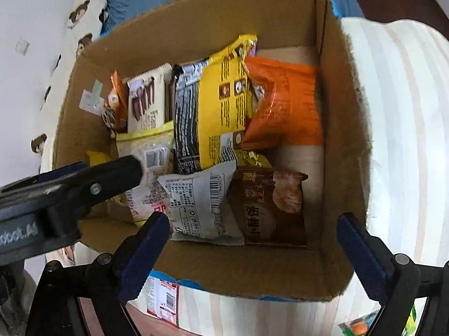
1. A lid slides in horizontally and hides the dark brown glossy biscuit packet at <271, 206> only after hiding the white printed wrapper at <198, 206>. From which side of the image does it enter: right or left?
left
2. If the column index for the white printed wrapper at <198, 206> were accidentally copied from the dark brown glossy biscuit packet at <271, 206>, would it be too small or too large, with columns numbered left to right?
too large
